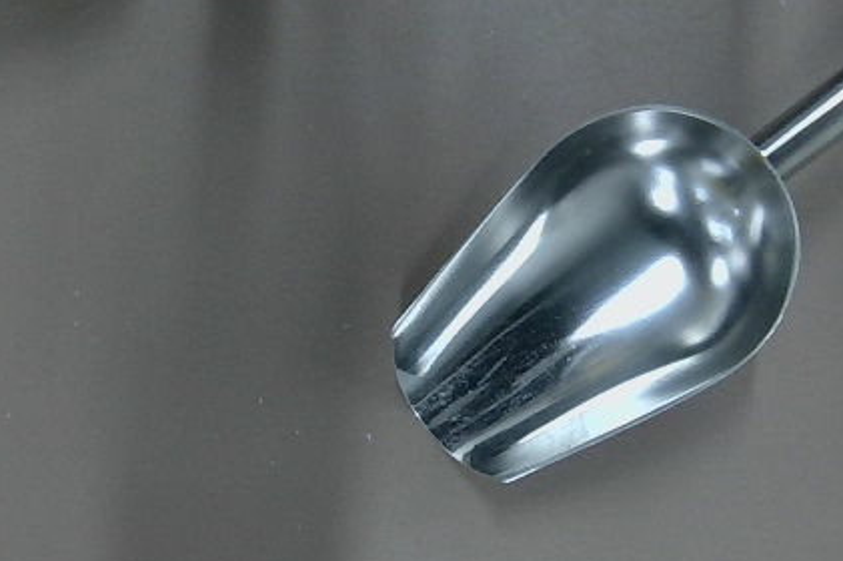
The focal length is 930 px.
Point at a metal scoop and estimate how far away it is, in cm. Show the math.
Location: (595, 329)
Edge pixels: (670, 108), (780, 315)
Span in pixels = sqrt((780 - 670)^2 + (315 - 108)^2) = 234 px
Actual span ≈ 7.9 cm
Distance from the camera = focal length * actual span / span in pixels = 930 * 7.9 / 234 = 31.4 cm
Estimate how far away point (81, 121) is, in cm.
36.0
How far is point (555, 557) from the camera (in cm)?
35.1
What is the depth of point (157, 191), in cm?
35.9
